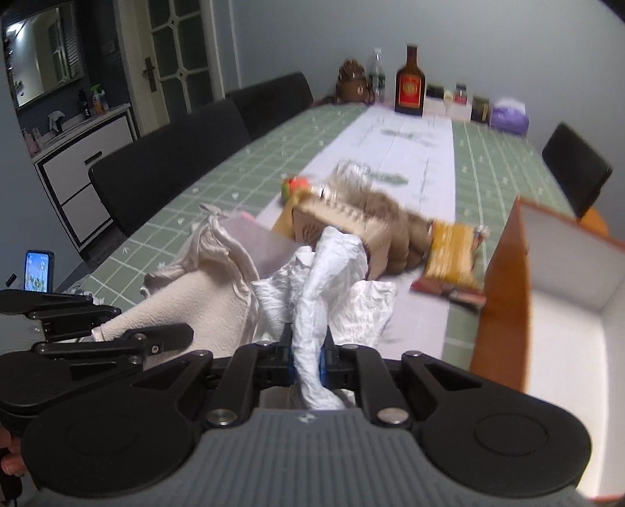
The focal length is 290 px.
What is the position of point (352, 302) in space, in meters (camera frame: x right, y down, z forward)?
(0.023, 0.020, 0.149)

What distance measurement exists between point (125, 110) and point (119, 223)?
165.3cm

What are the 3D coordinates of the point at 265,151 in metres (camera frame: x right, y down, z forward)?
(-0.103, -0.262, 0.648)

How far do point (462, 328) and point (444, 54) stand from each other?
1.016 metres

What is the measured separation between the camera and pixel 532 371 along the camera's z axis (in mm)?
232

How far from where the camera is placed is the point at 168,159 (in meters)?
0.525

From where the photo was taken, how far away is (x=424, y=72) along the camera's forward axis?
858 mm

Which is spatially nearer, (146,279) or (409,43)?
(146,279)

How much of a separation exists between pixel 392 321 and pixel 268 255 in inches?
5.86

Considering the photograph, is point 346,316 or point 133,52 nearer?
point 346,316

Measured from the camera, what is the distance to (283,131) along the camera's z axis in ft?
2.481

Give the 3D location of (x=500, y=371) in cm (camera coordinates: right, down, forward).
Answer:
(13.8, 7.8, 16.6)

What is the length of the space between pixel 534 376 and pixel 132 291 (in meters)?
0.507

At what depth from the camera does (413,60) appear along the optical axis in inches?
28.76

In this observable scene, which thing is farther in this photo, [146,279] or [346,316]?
[146,279]

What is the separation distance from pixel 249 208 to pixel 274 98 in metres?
0.540

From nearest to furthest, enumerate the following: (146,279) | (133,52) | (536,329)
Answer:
(146,279)
(536,329)
(133,52)

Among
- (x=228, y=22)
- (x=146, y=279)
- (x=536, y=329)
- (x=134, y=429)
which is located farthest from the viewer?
(x=228, y=22)

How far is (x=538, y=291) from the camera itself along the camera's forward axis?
0.307 meters

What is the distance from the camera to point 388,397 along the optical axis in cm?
6.2

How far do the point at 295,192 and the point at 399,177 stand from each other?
0.889ft

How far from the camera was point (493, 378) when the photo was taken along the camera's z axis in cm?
17.6

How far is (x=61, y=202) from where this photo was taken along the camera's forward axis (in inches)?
49.24
